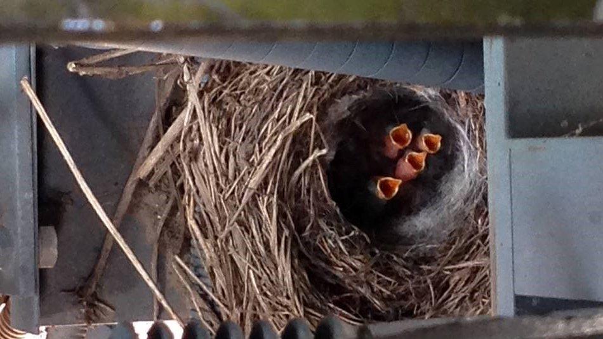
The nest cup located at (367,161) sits 0.47 m from the camera.
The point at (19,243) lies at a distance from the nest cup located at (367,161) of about 0.18 m.
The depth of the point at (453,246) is 0.41 m.
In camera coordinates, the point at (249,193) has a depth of 0.37 m.
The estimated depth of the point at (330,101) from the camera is 0.40 m.
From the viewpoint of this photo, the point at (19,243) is 0.34 m away.
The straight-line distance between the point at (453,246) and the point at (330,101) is 0.07 m.
